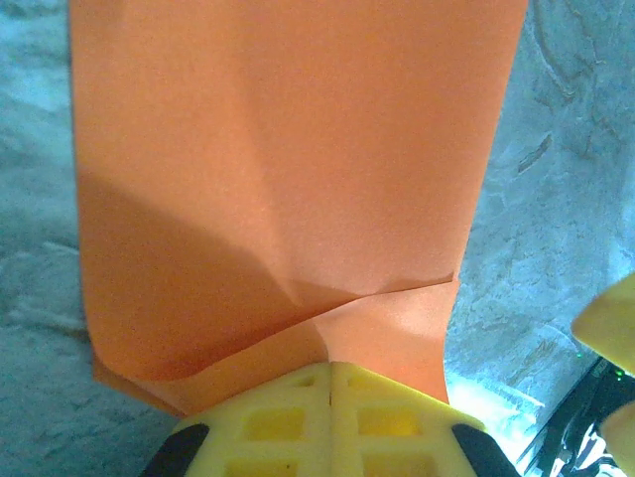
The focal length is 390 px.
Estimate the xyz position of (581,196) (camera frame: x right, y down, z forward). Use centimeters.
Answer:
(12.3, -2.0, 18.2)

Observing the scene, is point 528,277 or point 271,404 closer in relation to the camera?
point 271,404

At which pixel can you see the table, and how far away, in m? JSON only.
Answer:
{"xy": [556, 198], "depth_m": 0.161}

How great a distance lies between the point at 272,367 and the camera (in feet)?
0.258

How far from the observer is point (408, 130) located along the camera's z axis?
0.286 ft

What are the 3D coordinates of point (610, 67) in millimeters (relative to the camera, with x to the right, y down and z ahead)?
(119, -71, 158)

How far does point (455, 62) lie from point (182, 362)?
0.286 ft

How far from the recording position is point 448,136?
0.322 ft

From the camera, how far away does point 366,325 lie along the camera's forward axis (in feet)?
0.317

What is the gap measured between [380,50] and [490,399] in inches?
6.62

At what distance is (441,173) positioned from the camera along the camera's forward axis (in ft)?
0.329

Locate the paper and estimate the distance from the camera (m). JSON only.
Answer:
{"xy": [278, 149], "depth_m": 0.067}

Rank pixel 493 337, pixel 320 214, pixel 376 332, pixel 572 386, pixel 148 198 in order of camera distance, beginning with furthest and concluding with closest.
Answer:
pixel 572 386
pixel 493 337
pixel 376 332
pixel 320 214
pixel 148 198

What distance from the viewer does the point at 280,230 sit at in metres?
0.072

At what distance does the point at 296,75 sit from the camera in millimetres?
65

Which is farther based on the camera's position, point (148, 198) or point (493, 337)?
point (493, 337)

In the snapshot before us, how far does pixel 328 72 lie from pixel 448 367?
0.369ft

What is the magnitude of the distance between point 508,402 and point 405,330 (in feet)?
0.436

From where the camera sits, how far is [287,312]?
0.079 metres
